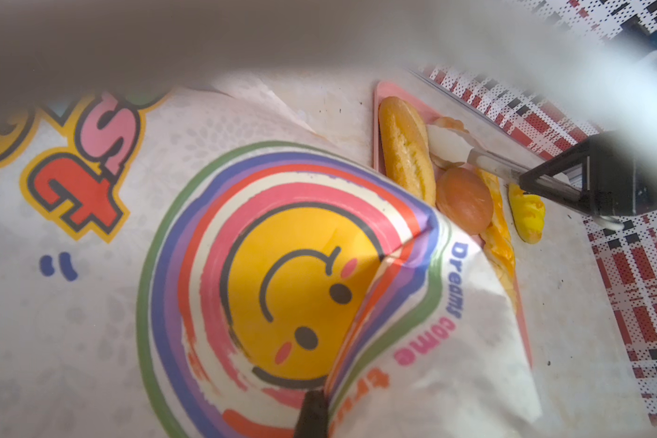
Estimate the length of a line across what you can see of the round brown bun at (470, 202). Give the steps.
True span ≈ 8.9 cm
Edges: (440, 177), (490, 219)
Apparent span = √((490 − 440)² + (219 − 177)²) = 65 px
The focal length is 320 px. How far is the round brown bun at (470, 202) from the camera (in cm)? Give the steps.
Distance from the camera = focal length × true span / apparent span = 320 × 8.9 / 65 = 43.8 cm
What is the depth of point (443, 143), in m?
0.437
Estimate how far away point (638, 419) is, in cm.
55.2
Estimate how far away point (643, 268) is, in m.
0.677
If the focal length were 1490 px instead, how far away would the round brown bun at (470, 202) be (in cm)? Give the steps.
Distance from the camera = focal length × true span / apparent span = 1490 × 8.9 / 65 = 204.0 cm
